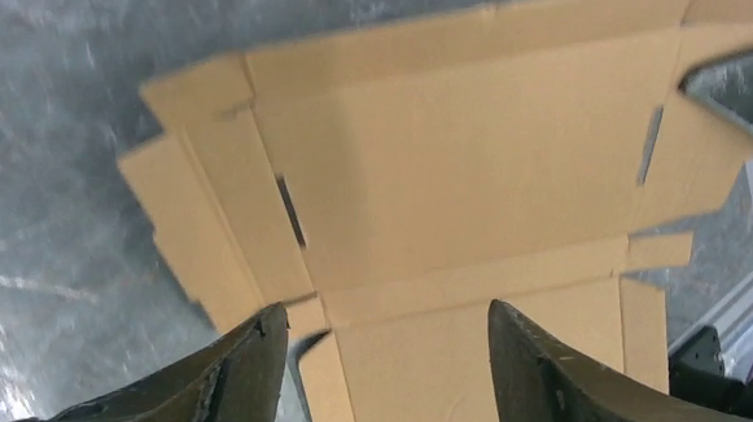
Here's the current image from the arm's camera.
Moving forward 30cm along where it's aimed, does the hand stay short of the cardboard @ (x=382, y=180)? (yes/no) no
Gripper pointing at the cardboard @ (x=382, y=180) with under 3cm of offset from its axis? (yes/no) no
